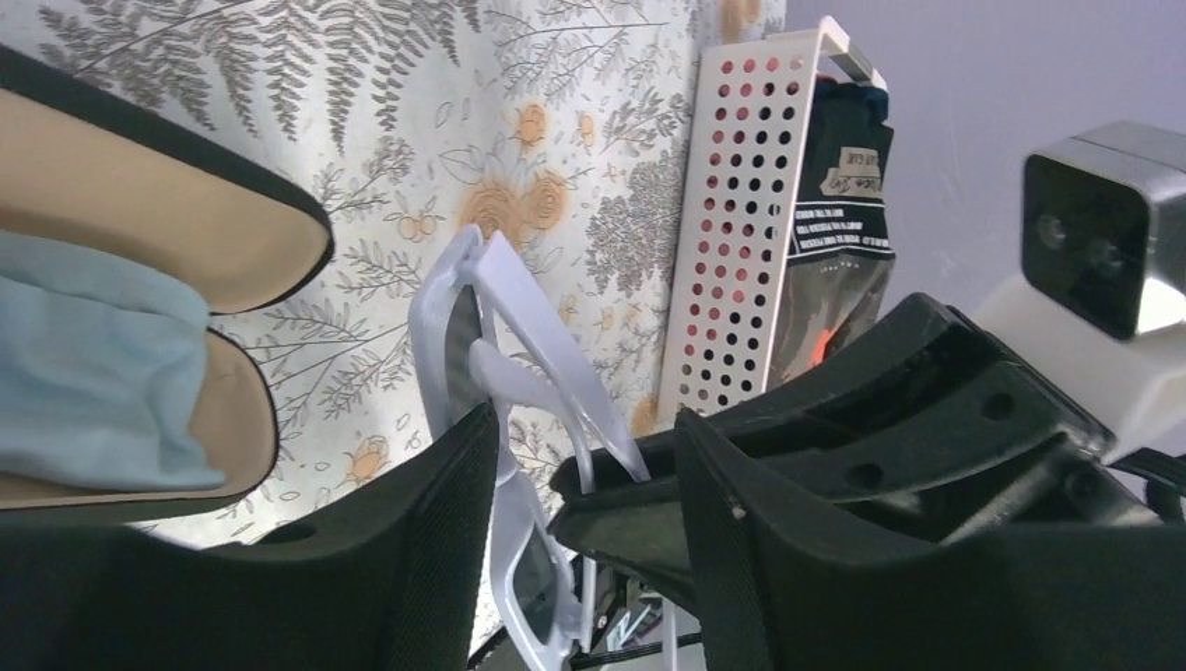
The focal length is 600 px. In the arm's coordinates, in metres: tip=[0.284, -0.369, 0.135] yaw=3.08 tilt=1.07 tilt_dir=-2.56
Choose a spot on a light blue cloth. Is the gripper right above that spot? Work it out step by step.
Light blue cloth: pixel (105, 320)
Going straight down, the gripper lands at: (300, 330)
Gap right in the picture ≈ -0.060 m
Gap up in the picture ≈ 0.020 m
Picture right, in the arm's axes = (cos(yaw), sin(yaw)) = (cos(3.08), sin(3.08)) = (-0.998, 0.062)
Picture up, in the arm's axes = (-sin(yaw), cos(yaw)) = (-0.062, -0.998)
Move = gap right · picture right + gap up · picture up = -0.060 · (-0.998, 0.062) + 0.020 · (-0.062, -0.998) = (0.059, -0.024) m
Goal = tip + move = (0.284, -0.369) + (0.059, -0.024) = (0.343, -0.393) m
Length of the move = √(0.059² + (-0.024)²) = 0.064 m
Lined up (within 0.02 m)? 0.064 ≥ 0.02, so no
